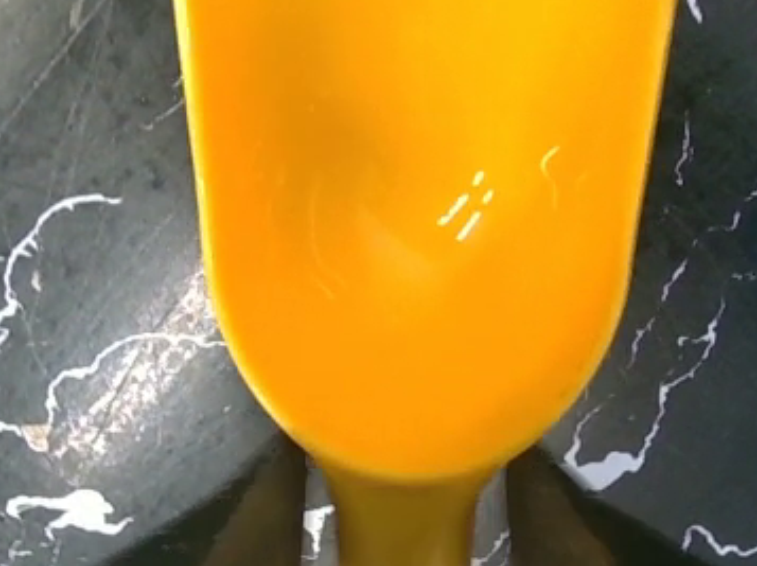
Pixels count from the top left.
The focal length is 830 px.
Are my finger tips less than 10 centimeters off from the yellow scoop?
yes
